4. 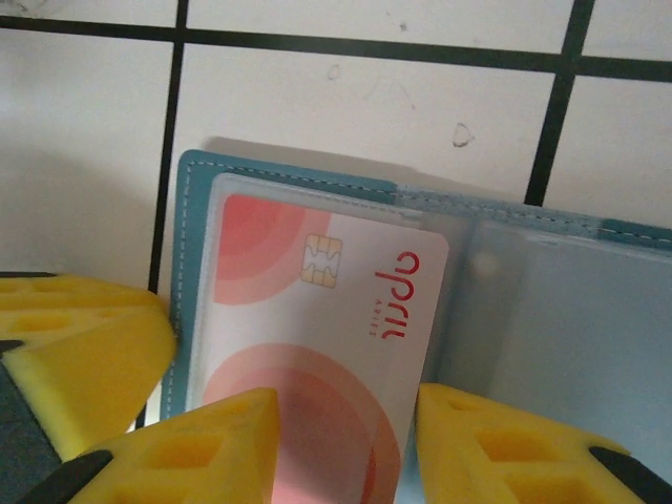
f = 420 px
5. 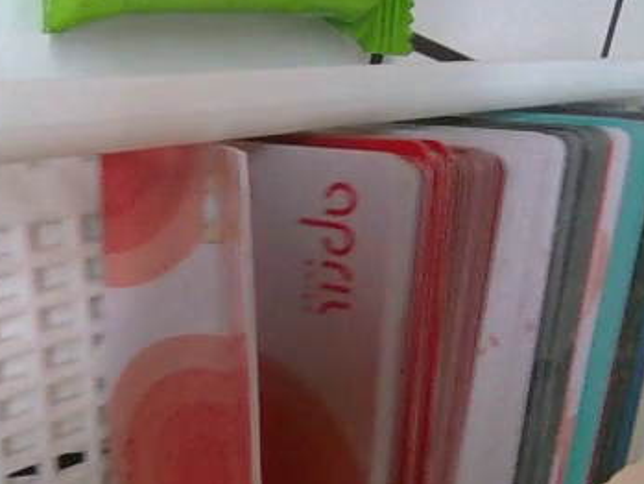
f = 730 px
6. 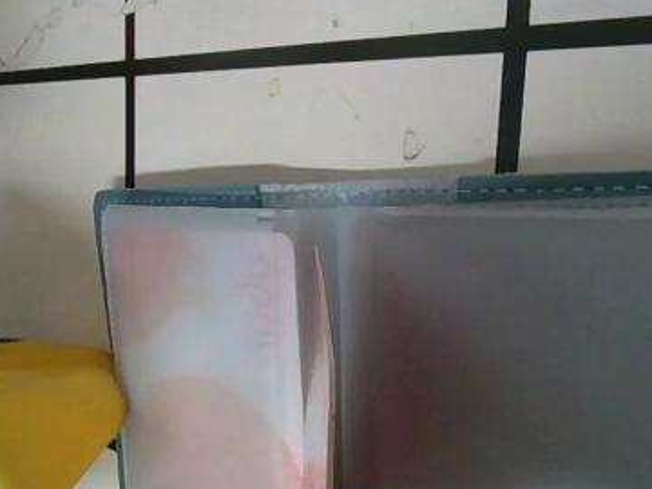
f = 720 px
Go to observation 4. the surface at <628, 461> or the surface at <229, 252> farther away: surface at <229, 252>
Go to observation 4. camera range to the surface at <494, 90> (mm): 91
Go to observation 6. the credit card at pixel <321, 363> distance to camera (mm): 130
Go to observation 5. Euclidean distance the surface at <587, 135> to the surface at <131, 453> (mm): 96
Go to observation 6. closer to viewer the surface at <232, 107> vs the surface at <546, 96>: surface at <546, 96>
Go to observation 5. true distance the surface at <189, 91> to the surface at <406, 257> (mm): 41
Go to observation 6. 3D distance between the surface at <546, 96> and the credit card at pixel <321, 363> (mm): 59
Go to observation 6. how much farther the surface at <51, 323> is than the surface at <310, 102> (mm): 65
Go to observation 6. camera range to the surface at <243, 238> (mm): 140
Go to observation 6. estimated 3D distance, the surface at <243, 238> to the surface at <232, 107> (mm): 33
